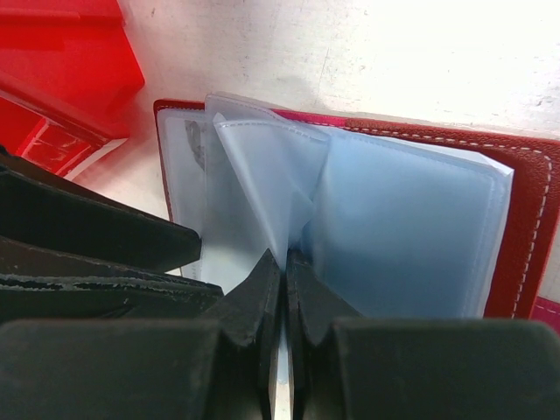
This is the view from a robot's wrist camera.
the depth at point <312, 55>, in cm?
~11.8 cm
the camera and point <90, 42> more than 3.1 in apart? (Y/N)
Y
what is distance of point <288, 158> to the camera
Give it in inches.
~5.0 in
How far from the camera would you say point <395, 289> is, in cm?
~12.1 cm
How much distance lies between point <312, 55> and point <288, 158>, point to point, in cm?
~3.3 cm
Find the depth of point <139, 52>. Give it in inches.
~7.0 in
